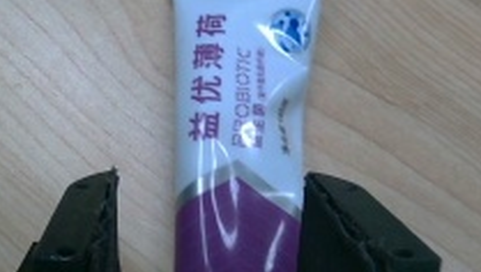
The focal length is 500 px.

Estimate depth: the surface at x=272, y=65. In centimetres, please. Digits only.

14.0

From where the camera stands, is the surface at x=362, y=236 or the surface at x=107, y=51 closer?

surface at x=362, y=236

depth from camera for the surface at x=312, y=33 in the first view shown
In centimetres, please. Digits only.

14.8

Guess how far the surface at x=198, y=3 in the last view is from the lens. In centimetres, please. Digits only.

14.5

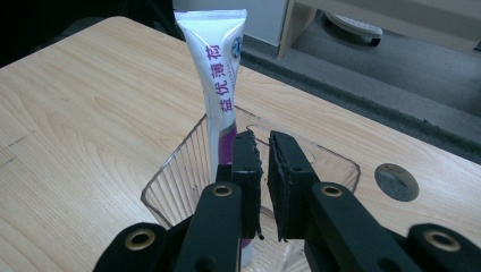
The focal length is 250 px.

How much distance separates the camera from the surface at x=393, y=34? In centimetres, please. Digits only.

173.2

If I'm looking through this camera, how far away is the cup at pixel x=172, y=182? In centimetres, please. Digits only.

16.5

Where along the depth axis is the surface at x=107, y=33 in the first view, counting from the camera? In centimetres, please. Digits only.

15.4

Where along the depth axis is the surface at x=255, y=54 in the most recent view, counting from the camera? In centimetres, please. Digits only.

146.4

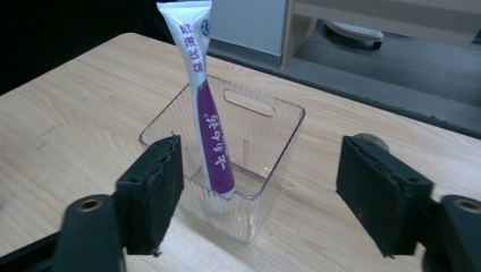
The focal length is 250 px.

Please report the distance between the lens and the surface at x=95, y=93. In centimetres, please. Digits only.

40.9

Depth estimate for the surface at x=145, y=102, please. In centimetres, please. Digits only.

39.1

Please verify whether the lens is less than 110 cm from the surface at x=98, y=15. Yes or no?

No

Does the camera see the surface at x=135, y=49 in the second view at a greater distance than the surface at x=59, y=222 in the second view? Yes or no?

Yes

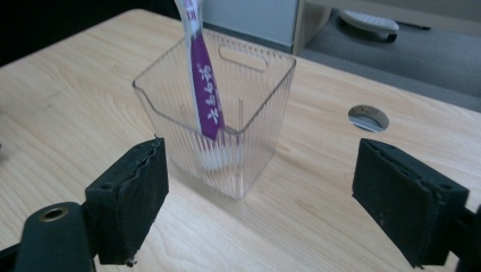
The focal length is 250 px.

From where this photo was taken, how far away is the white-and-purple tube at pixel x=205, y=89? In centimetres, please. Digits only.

22.2

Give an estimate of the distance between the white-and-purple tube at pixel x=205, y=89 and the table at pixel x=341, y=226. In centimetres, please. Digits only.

17.5

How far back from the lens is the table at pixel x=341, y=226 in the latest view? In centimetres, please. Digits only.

22.5

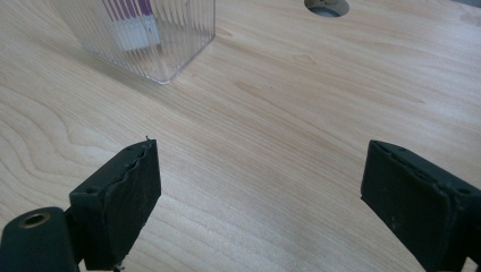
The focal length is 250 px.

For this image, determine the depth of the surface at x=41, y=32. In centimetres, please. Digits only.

23.2

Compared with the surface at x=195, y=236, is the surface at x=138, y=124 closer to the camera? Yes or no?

No

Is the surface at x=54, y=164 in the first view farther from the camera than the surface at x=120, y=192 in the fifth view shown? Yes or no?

Yes

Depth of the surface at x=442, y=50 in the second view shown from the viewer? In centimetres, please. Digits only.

164.5

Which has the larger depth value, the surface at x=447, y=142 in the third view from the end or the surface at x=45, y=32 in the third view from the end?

surface at x=45, y=32 in the third view from the end

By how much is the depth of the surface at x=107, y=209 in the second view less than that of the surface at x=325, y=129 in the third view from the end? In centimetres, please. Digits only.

10.0

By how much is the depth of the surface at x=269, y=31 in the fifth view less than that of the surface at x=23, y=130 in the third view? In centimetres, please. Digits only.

11.0

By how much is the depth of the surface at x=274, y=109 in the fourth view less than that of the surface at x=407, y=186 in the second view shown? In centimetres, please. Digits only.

8.6

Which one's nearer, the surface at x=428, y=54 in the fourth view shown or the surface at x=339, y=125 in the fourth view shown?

surface at x=339, y=125 in the fourth view shown

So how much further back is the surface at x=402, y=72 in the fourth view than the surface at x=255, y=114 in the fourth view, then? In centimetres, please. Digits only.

120.9

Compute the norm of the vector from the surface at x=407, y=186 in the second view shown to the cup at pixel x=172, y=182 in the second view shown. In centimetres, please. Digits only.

27.1

